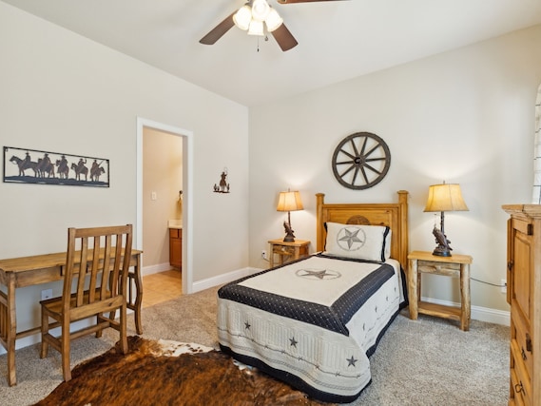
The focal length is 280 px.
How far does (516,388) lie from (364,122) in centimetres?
294

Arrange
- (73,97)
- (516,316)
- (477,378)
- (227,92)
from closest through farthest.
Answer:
1. (516,316)
2. (477,378)
3. (73,97)
4. (227,92)

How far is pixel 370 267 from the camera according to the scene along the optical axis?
2697 millimetres

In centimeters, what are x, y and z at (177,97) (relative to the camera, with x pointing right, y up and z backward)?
(-118, 133, -348)

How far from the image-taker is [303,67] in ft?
10.8

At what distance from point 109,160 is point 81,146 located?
0.93 ft

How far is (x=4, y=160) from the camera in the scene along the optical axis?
216 centimetres

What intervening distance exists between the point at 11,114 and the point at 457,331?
4.25 meters

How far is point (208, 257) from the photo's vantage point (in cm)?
392

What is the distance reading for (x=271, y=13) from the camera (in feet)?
6.53

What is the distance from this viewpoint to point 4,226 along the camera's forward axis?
215cm

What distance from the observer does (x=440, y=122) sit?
3075 millimetres

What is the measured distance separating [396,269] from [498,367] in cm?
107

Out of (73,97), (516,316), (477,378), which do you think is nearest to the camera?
(516,316)

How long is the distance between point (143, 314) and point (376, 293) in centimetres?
238

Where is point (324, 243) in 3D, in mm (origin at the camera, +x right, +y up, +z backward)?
(713, -542, -3735)

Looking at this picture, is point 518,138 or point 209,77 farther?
point 209,77

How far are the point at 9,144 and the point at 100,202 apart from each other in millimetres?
831

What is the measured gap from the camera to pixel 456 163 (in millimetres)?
2989

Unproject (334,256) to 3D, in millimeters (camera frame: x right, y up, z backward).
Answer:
(716, -603, -3194)

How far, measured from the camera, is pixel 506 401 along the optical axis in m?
1.70

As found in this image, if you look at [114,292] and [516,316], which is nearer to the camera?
[516,316]
